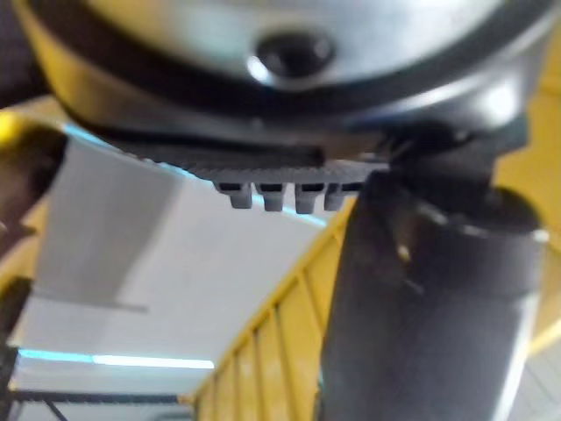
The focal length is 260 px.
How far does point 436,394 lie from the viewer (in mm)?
53

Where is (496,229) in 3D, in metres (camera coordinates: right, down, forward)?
(0.033, 0.001, 0.042)

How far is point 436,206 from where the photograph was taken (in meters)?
0.04

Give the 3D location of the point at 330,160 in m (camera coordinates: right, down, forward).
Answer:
(0.009, -0.016, 0.063)

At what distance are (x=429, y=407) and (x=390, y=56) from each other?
0.227 feet

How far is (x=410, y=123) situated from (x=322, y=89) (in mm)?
18

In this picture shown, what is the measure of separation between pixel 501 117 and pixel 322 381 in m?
0.07

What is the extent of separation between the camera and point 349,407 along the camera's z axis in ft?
0.20

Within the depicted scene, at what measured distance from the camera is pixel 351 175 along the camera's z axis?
0.257 feet

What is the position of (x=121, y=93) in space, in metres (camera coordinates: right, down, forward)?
(-0.033, -0.026, 0.051)

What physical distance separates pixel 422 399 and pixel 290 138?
6.1cm

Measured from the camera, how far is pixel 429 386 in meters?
0.05

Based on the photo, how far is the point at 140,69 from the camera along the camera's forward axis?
4.9cm

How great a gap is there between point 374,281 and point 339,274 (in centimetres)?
1.1

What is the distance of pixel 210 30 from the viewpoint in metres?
0.04

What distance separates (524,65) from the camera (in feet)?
0.14

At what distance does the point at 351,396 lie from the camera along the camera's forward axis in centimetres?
6.1

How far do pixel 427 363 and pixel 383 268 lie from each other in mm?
20
